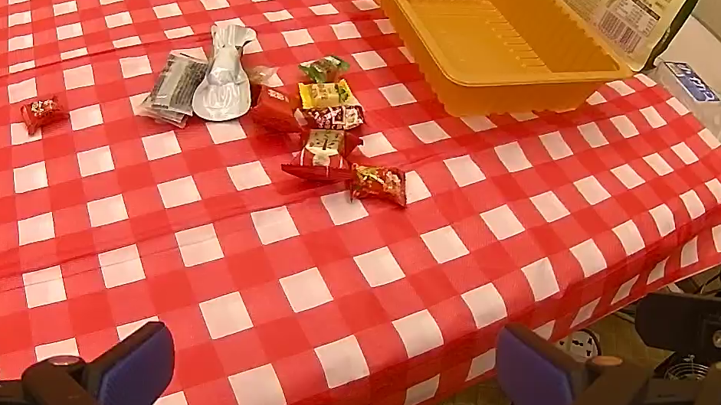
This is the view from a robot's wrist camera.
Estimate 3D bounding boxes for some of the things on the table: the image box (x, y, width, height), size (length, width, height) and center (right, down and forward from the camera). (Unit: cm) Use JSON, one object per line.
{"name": "red candy", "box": [281, 129, 78, 53], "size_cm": [5.1, 4.6, 3.0], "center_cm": [-2.8, -3.5, 43.5]}
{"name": "red candy", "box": [350, 165, 57, 43], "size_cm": [4.2, 2.6, 1.9], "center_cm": [1.4, -1.3, 43.2]}

